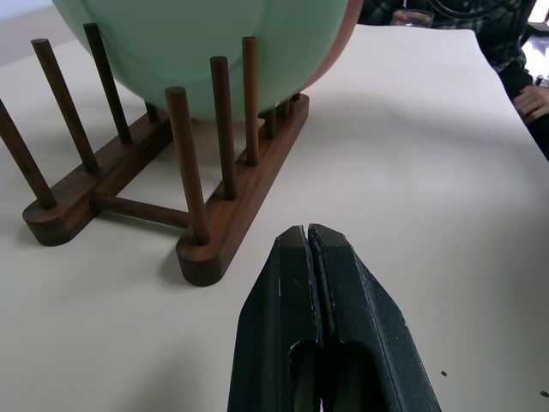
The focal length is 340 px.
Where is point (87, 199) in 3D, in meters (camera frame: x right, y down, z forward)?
(-0.111, -0.004, 0.201)

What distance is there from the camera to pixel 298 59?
0.188m

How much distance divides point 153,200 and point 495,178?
0.242 meters

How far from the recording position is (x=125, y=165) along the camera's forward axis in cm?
23.1

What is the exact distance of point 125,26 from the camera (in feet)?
0.651

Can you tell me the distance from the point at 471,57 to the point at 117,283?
52.4 centimetres

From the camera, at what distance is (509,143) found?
11.31 inches

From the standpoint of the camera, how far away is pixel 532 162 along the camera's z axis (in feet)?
0.871

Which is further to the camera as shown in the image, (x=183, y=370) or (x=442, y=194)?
(x=442, y=194)

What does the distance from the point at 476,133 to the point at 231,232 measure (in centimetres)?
25.1

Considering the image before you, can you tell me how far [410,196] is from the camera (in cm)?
22.7

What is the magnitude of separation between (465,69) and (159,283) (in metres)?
0.456

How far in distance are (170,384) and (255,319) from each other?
9.1 cm

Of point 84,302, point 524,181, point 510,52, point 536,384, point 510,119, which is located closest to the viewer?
point 536,384

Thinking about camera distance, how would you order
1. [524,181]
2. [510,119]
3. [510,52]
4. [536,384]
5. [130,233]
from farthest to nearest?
[510,52], [510,119], [524,181], [130,233], [536,384]

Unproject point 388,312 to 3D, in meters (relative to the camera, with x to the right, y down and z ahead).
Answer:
(0.022, 0.021, 0.066)

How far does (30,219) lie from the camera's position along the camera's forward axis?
181mm

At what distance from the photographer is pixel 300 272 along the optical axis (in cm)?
7.2

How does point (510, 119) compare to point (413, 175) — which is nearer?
point (413, 175)

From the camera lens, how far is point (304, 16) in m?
0.172

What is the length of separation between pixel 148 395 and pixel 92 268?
3.11 inches

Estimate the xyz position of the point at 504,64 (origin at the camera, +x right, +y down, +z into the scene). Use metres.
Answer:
(0.654, -0.401, 0.949)

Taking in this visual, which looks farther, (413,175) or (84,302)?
(413,175)
